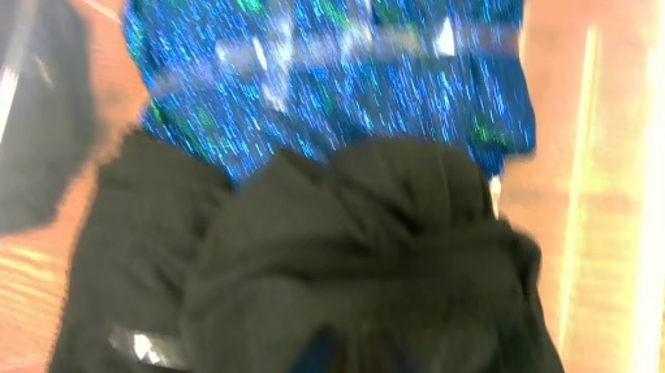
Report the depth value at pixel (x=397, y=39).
19.8 cm
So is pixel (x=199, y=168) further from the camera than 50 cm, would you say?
nope
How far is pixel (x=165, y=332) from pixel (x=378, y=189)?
12.3 cm
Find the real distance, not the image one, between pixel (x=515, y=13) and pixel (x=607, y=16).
10.9 cm
